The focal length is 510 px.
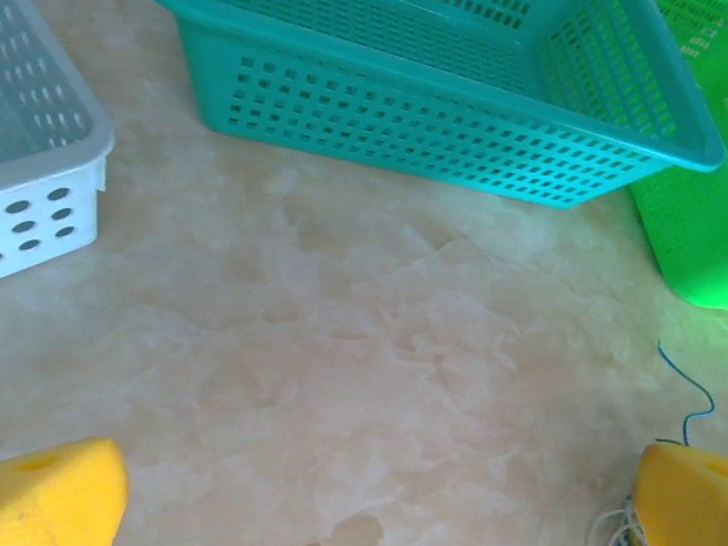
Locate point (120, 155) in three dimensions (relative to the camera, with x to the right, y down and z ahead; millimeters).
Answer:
(-133, -64, 282)

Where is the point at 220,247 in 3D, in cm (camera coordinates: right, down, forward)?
(-7.7, -1.4, 27.8)

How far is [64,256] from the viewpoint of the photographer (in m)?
0.246

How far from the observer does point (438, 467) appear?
26.3cm

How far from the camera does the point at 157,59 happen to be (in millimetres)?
324

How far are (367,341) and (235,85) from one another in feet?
0.494

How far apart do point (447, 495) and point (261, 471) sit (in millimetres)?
96

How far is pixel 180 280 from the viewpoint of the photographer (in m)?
0.261

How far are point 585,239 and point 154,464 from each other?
33.4cm

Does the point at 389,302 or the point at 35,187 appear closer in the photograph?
the point at 35,187

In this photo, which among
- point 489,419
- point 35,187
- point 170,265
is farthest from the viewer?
point 489,419

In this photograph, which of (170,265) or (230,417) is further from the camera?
(170,265)

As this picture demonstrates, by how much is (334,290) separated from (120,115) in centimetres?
15.8

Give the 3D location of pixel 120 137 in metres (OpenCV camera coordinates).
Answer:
(-0.136, -0.076, 0.287)

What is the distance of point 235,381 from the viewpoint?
9.72 inches

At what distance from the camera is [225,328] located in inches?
10.15

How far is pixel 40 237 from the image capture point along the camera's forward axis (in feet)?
0.722

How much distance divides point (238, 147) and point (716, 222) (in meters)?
0.323

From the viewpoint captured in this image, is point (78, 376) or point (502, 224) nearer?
point (78, 376)

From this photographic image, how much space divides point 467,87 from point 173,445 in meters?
0.213

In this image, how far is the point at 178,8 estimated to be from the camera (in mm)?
204

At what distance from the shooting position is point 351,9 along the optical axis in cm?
41.4

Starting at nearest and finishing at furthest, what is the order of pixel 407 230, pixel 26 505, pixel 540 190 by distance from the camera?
pixel 26 505, pixel 407 230, pixel 540 190
